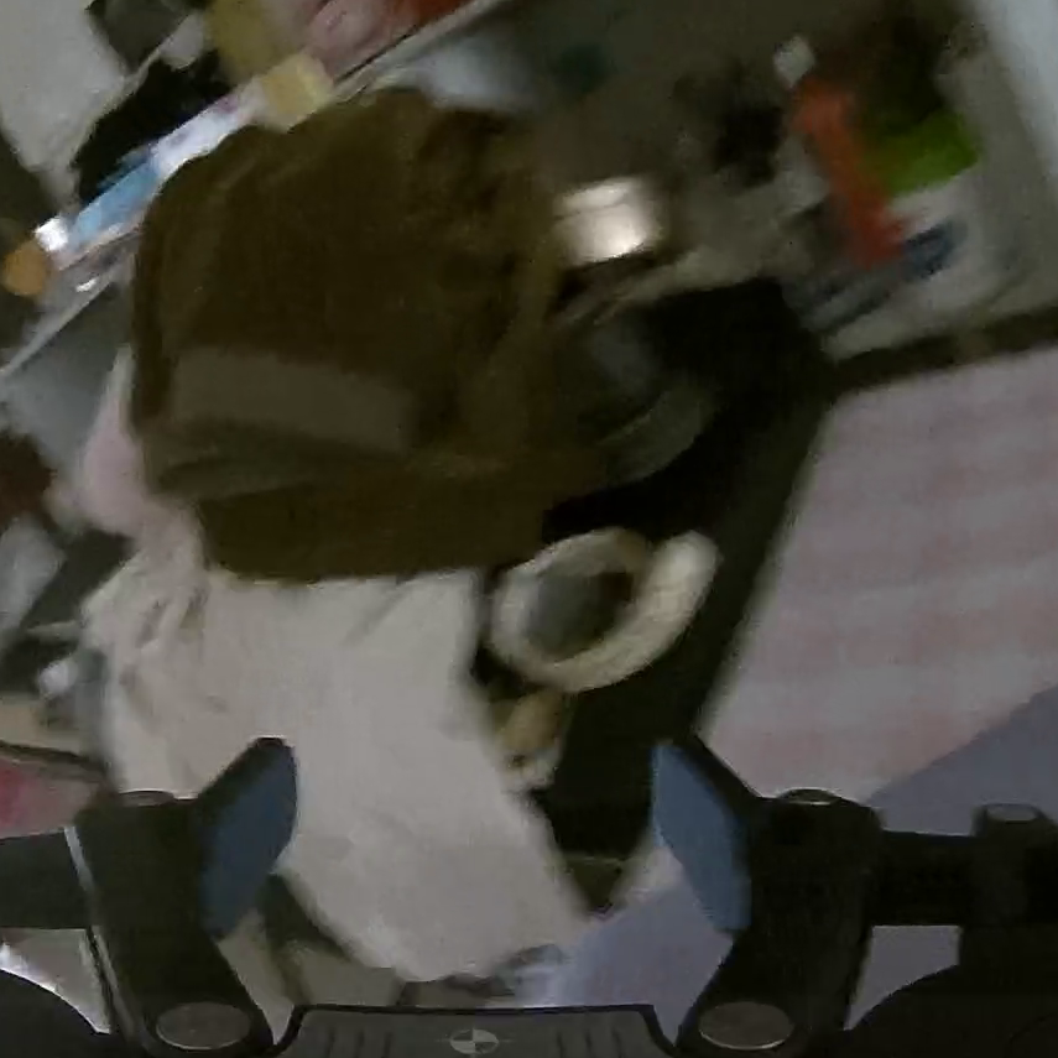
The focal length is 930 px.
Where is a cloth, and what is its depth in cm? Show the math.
Pixel: (348, 283)
Edge pixels: (132, 388), (552, 307)
Size in the image = √((552 - 132)² + (388 - 307)²) = 428 px
True size ≈ 19.9 cm
Distance = focal length × true size / size in the image = 930 × 19.9 / 428 = 43.2 cm
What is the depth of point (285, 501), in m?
0.437
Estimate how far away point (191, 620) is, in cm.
47.4
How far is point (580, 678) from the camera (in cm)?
36.9
